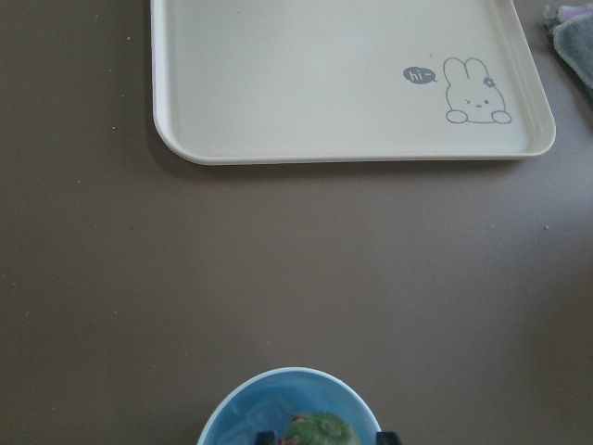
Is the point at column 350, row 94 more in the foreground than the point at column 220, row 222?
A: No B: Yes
A
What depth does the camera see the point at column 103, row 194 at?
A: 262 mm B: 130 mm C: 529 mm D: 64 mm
A
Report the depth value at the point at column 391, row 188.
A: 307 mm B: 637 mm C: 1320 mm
A
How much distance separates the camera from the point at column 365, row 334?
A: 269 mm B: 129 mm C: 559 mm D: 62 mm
A
